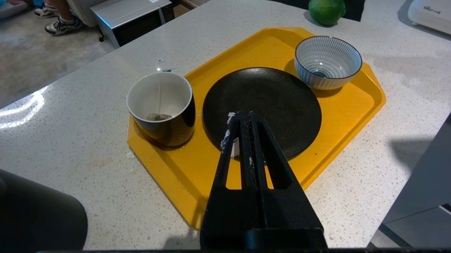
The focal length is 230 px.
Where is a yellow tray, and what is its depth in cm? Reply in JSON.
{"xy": [347, 105], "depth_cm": 43.0}
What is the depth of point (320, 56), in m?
0.462
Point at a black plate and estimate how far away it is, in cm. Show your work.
Position in the image: (262, 108)
Endpoints: (203, 100), (321, 120)
Apparent size = sqrt((321 - 203)^2 + (120 - 100)^2) = 120 px
Real size ≈ 20.6 cm
Distance = focal length * real size / apparent size = 230 * 20.6 / 120 = 39.5 cm
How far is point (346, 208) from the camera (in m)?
0.330
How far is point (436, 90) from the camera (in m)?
0.448
